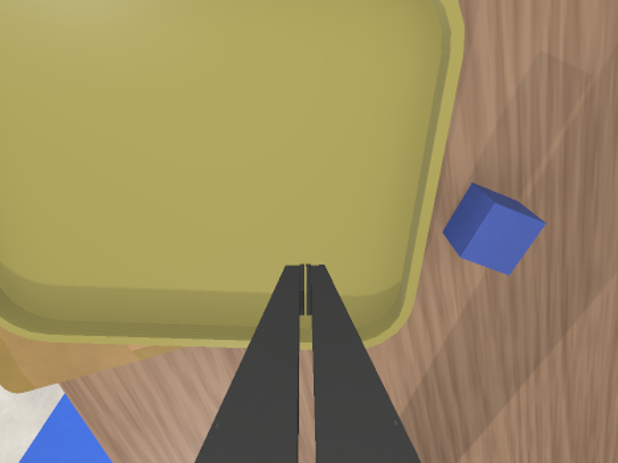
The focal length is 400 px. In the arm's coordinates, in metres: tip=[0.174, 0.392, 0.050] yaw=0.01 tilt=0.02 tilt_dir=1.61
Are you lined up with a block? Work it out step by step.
Block: at (491, 229)
Where the gripper would land: (304, 164)
Offset right in the picture ≈ 0.115 m
Offset up in the picture ≈ -0.033 m
Picture right, in the arm's axes = (cos(yaw), sin(yaw)) = (cos(0.01), sin(0.01)) = (1.000, 0.010)
Picture up, in the arm's axes = (-sin(yaw), cos(yaw)) = (-0.010, 1.000)
Move = offset right × picture right + offset up × picture up = 0.115 × (1.000, 0.010) + (-0.033) × (-0.010, 1.000) = (0.115, -0.032) m
New position = tip + move = (0.174, 0.392) + (0.115, -0.032) = (0.289, 0.360) m
Length of the move = √(0.115² + (-0.032)²) = 0.119 m
Lined up (within 0.02 m)? 0.119 ≥ 0.02, so no
